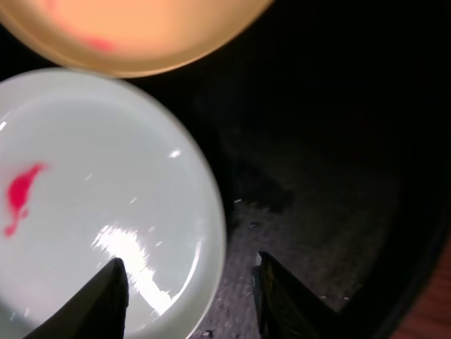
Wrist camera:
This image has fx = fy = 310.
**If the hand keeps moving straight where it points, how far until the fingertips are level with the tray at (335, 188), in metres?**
Around 0.076 m to go.

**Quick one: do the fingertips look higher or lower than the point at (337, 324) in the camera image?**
In the camera image, the fingertips appear higher than the point at (337, 324).

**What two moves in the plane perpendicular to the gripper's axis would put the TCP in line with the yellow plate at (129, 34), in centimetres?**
Move the gripper 3.0 cm left and 6.9 cm up.

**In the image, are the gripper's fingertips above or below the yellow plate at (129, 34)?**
The gripper's fingertips appear below the yellow plate at (129, 34) in the image.

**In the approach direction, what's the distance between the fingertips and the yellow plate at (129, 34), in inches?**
4.4 in along the approach axis.

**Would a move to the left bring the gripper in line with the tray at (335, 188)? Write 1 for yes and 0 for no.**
0

